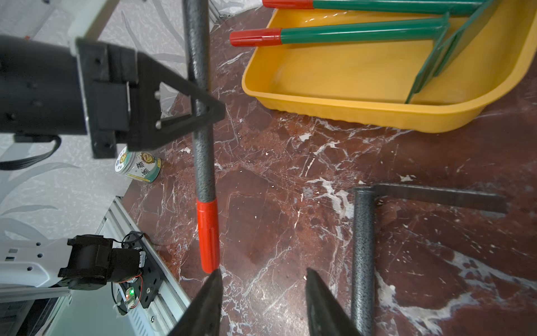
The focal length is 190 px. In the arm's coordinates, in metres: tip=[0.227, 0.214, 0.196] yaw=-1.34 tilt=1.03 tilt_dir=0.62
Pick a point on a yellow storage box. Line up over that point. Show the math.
Yellow storage box: pixel (334, 109)
Spot straight below the gripper: (342, 272)
Error right in the picture ≈ 0.033 m (measured in the arm's xy plane; from this camera angle, the point appears left of the landing spot)
Error up in the picture ≈ 0.189 m
Picture right, in the arm's axes = (cos(yaw), sin(yaw)) = (cos(-1.34), sin(-1.34)) = (0.229, -0.973)
Picture up, in the arm's axes = (-sin(yaw), cos(yaw)) = (0.973, 0.229)
Move = error right · picture right + error up · picture up = 0.033 · (0.229, -0.973) + 0.189 · (0.973, 0.229) = (0.191, 0.011) m
New position = tip + move = (0.227, 0.214) + (0.191, 0.011) = (0.418, 0.225) m
Length of the move = √(0.191² + 0.011²) = 0.191 m
Lined up to begin with (within 0.02 m)? 0.191 ≥ 0.02, so no
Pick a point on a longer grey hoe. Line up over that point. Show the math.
Longer grey hoe: pixel (361, 247)
Spot straight below the gripper: (342, 272)
Error right in the picture ≈ 0.030 m
Error up in the picture ≈ 0.025 m
Picture right, in the arm's axes = (cos(yaw), sin(yaw)) = (cos(-1.34), sin(-1.34)) = (0.229, -0.973)
Picture up, in the arm's axes = (-sin(yaw), cos(yaw)) = (0.973, 0.229)
Move = error right · picture right + error up · picture up = 0.030 · (0.229, -0.973) + 0.025 · (0.973, 0.229) = (0.031, -0.023) m
New position = tip + move = (0.227, 0.214) + (0.031, -0.023) = (0.258, 0.191) m
Length of the move = √(0.031² + (-0.023)²) = 0.039 m
Lined up to begin with (within 0.02 m)? 0.039 ≥ 0.02, so no
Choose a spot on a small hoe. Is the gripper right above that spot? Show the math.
Small hoe: pixel (203, 163)
Spot straight below the gripper: (342, 272)
Error right in the picture ≈ -0.094 m
Error up in the picture ≈ 0.098 m
Picture right, in the arm's axes = (cos(yaw), sin(yaw)) = (cos(-1.34), sin(-1.34)) = (0.229, -0.973)
Picture up, in the arm's axes = (-sin(yaw), cos(yaw)) = (0.973, 0.229)
Move = error right · picture right + error up · picture up = -0.094 · (0.229, -0.973) + 0.098 · (0.973, 0.229) = (0.074, 0.114) m
New position = tip + move = (0.227, 0.214) + (0.074, 0.114) = (0.301, 0.328) m
Length of the move = √(0.074² + 0.114²) = 0.136 m
Lined up (within 0.02 m)? 0.136 ≥ 0.02, so no
